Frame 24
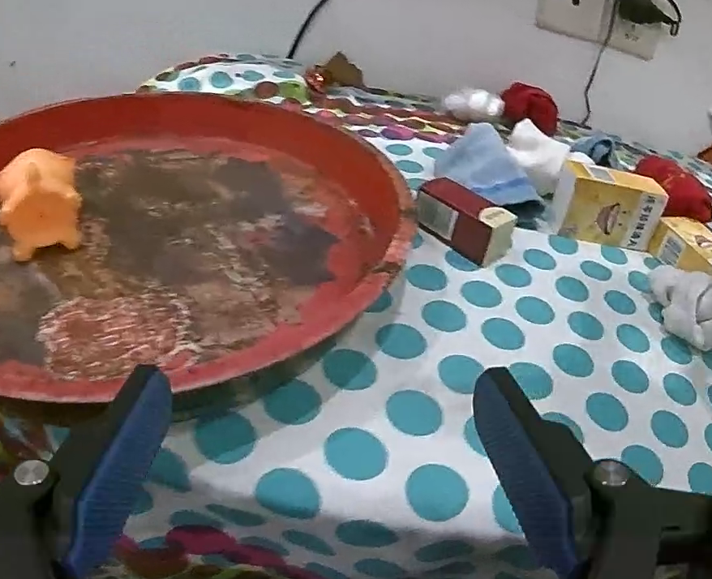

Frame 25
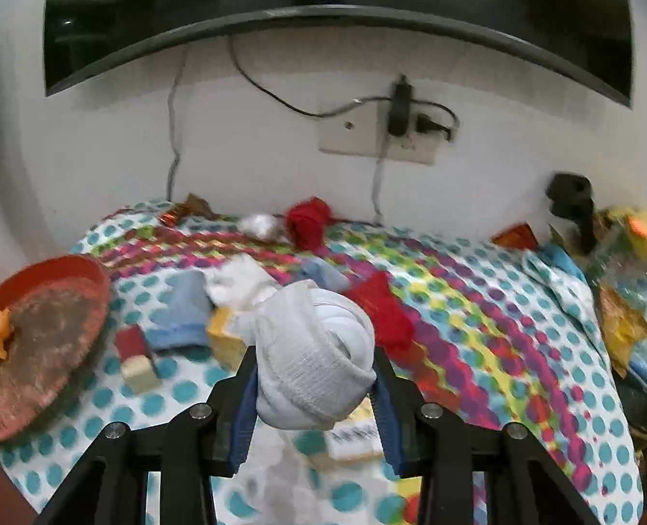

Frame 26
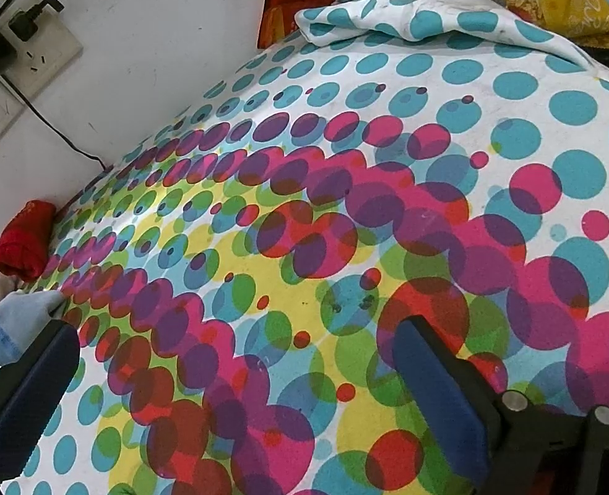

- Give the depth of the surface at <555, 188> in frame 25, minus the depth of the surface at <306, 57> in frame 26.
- 5.8 cm
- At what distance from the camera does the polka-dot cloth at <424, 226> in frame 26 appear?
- 14.6 cm
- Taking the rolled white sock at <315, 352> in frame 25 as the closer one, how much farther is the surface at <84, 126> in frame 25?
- 35.0 cm
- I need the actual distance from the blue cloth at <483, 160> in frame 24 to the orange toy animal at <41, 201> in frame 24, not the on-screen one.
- 29.7 cm
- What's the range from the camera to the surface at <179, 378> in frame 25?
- 23.5 cm
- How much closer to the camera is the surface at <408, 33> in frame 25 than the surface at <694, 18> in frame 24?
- 16.9 cm
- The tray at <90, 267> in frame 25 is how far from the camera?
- 32.9 cm
